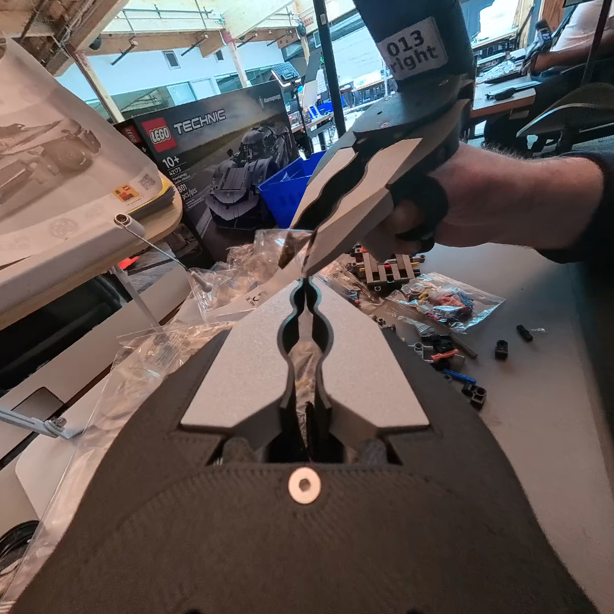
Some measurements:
- pixel (178,365) or pixel (301,218) farther away: Pixel (178,365)
- further back: pixel (325,364) or pixel (475,237): Pixel (475,237)
- depth excess of pixel (101,35) over pixel (260,86): 169.3 inches
- viewer distance to pixel (371,57): 172.0 inches
